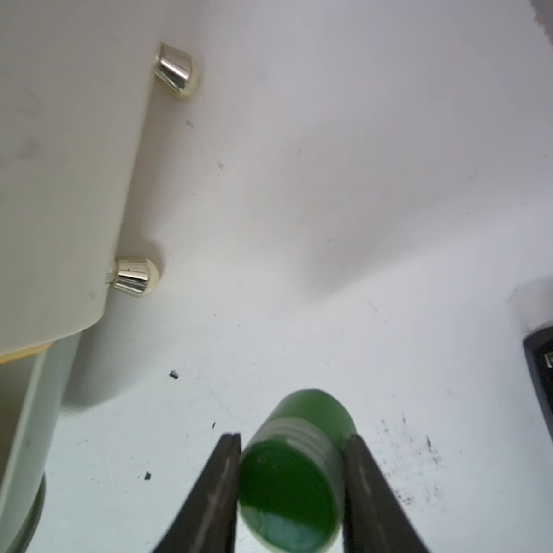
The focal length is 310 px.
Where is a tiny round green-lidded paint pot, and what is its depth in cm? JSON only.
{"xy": [292, 455], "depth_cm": 7.5}
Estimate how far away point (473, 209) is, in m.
0.171
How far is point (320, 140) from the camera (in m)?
0.188
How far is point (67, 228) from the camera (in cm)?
10.6
